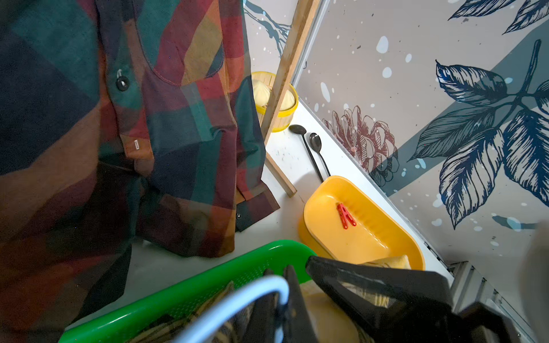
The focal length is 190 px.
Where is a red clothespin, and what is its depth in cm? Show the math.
Position in the image: (345, 215)
Edges: (342, 204), (349, 224)
Span in the image = √((349 − 342)² + (224 − 204)²) = 21 px
True span ≈ 4.7 cm
Depth = focal length × true span ÷ span in the image = 190 × 4.7 ÷ 21 = 42.5 cm
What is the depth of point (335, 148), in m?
0.577
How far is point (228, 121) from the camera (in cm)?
30.6
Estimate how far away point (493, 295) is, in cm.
45.7
